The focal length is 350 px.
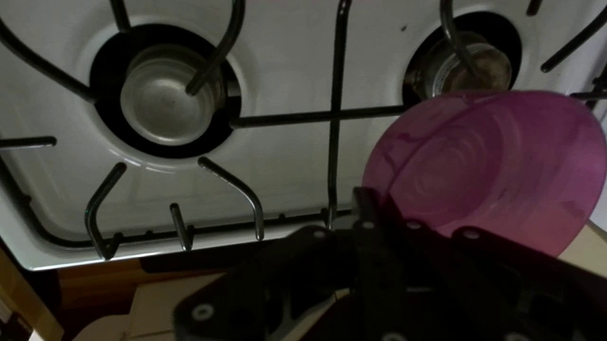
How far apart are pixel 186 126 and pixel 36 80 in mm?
95

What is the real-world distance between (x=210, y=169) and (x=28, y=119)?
13.0cm

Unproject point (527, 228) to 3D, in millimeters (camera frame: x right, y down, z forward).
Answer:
(120, 30, 189)

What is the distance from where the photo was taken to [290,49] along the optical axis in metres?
0.245

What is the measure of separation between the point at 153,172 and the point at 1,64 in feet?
0.373

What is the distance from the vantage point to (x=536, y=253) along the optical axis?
110mm

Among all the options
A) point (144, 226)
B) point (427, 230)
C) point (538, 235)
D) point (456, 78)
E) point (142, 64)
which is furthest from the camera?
point (144, 226)

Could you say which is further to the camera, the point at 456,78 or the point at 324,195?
the point at 324,195

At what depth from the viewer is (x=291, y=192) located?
318 millimetres

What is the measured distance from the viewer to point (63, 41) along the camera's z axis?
8.37 inches

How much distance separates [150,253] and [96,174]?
0.081 metres

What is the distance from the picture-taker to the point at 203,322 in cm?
8.1

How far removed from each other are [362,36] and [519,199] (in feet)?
0.486

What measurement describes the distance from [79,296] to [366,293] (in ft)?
6.272

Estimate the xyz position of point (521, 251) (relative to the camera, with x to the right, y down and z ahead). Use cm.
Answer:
(6.9, 2.5, 11.1)

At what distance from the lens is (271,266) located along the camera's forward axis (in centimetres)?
10.1

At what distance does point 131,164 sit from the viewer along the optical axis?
0.272 metres

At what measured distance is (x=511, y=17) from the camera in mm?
257

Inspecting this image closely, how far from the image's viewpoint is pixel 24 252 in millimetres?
284

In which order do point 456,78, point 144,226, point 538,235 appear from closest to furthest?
point 538,235, point 456,78, point 144,226

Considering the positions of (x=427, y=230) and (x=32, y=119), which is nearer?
(x=427, y=230)

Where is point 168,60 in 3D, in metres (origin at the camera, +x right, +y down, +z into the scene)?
(-0.091, -0.073, 0.229)

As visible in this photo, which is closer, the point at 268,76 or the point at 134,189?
the point at 268,76
